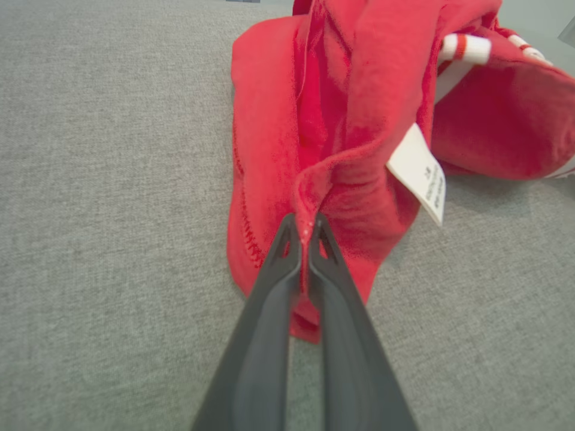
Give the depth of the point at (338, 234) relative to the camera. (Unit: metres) The point at (338, 234) sits about 0.109 m away.
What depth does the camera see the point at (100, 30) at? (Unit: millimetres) The camera is 197 mm from the point at (100, 30).
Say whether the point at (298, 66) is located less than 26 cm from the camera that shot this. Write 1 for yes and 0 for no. 1
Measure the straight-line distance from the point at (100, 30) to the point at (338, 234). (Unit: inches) 8.7 in
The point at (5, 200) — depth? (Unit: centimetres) Around 11.7 cm.
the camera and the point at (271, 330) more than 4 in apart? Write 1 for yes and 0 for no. 0
